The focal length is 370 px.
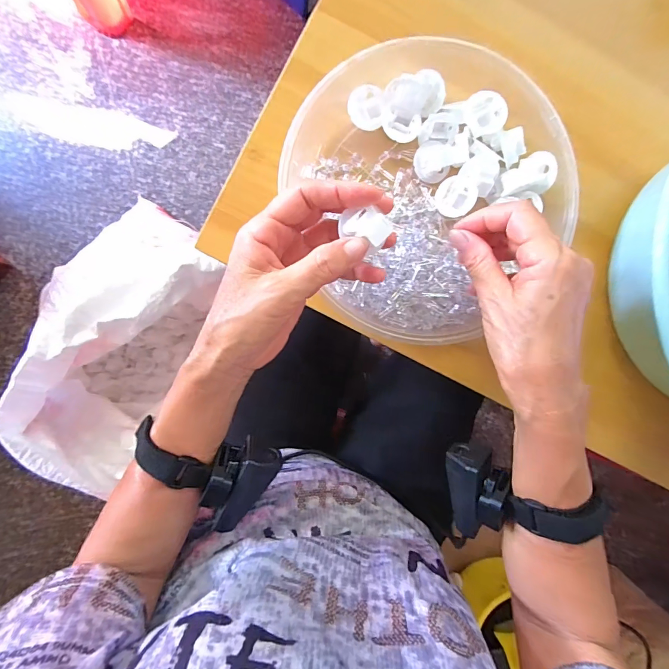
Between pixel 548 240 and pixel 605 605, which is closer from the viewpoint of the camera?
pixel 548 240

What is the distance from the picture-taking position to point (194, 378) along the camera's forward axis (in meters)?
0.233

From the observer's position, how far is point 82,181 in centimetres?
77.7

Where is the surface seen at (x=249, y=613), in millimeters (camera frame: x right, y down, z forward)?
(-45, 147, 194)

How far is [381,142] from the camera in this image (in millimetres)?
310

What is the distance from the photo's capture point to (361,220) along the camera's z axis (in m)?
0.220

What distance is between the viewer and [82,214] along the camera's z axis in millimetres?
779

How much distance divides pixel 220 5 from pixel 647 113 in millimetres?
867

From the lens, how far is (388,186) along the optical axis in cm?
31.4

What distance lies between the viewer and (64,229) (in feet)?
2.543

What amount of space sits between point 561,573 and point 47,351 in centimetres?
55.5

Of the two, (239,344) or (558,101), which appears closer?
(239,344)

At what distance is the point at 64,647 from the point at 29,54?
1051mm

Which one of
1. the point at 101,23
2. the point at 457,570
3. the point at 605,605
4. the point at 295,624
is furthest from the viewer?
the point at 101,23

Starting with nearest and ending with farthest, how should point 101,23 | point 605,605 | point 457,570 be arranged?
point 605,605 → point 457,570 → point 101,23

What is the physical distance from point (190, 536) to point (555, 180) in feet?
1.438

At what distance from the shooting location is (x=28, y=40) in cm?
75.6

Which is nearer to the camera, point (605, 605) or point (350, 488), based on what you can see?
point (605, 605)

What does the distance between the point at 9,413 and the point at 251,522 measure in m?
0.352

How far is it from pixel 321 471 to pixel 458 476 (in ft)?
0.494

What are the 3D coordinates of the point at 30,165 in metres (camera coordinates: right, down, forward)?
(-0.636, -0.354, 0.767)

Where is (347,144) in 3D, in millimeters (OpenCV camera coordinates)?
(11, -161, 311)

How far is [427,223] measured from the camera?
1.021 feet
